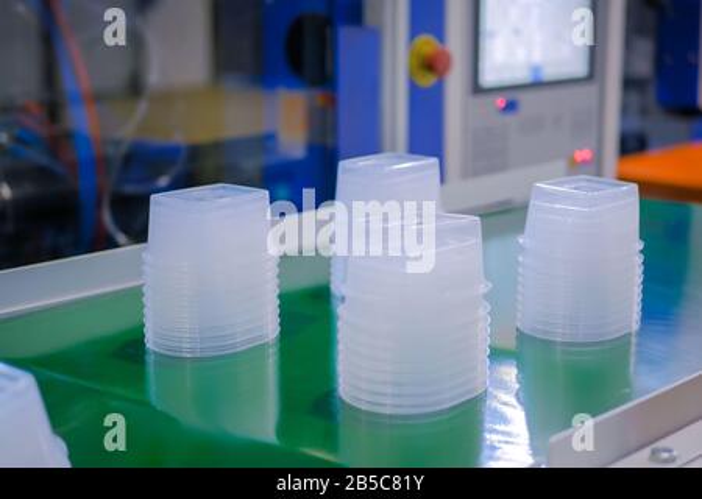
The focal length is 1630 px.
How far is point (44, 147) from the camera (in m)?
2.293
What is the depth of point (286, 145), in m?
2.125
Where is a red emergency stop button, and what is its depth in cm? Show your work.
Pixel: (428, 61)
Edge pixels: (428, 35), (428, 86)
Size in pixels = 86 - 35 = 51 px
True size ~ 6.0 cm
Distance from the camera = focal length * true size / size in pixels = 1630 * 6.0 / 51 = 191.8 cm
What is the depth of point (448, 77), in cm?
196.3
